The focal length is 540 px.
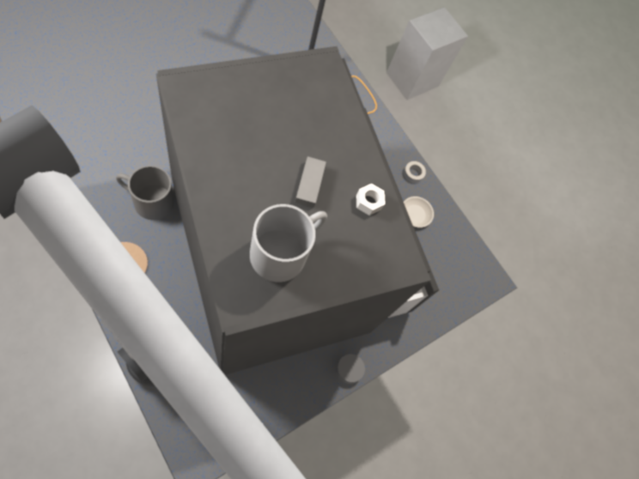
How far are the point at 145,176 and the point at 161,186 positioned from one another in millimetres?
52

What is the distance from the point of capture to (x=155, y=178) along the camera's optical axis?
1139 millimetres

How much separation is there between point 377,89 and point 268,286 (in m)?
1.892

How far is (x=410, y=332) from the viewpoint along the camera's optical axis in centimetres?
114.7

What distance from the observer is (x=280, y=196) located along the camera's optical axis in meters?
0.823

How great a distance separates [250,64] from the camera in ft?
2.982

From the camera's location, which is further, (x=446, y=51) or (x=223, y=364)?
(x=446, y=51)

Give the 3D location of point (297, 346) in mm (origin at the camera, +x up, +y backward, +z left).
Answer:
(-198, -999, 40)

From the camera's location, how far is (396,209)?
85.0cm

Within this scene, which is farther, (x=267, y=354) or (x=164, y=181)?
(x=164, y=181)

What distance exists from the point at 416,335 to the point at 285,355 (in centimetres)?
28.8

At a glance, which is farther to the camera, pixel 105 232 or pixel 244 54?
pixel 244 54

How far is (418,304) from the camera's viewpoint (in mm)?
1088

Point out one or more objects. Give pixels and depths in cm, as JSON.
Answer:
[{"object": "mug", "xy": [149, 189], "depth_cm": 116.4}, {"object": "block", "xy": [310, 182], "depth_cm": 82.3}, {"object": "cap", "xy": [349, 368], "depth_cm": 107.2}]

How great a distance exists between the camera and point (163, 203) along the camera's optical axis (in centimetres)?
109.6

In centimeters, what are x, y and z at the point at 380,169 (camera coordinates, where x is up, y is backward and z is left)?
(11.3, -87.4, -9.9)

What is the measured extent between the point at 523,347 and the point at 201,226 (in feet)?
5.555

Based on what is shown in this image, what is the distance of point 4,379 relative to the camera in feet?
5.712
